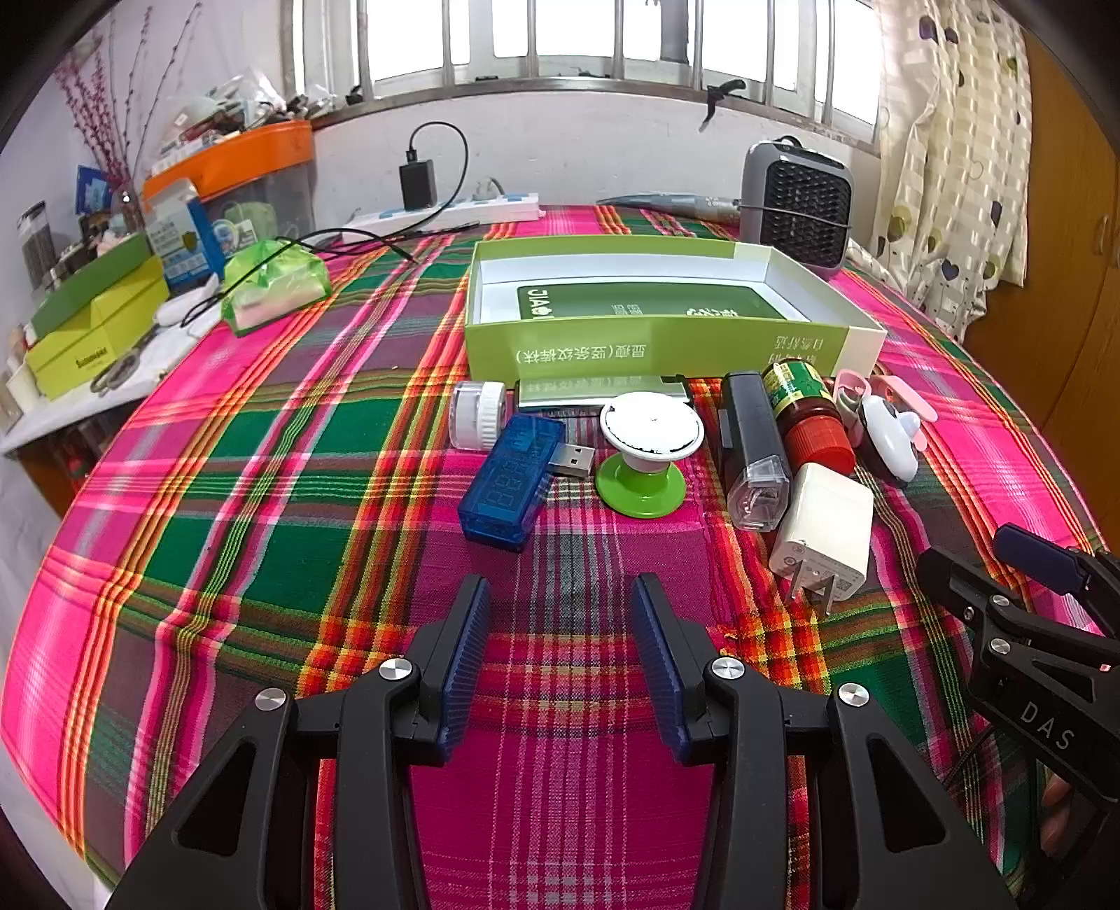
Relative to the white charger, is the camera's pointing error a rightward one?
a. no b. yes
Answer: a.
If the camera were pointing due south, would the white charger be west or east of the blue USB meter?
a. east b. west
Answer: b.
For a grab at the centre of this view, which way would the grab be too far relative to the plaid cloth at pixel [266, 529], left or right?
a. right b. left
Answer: a.
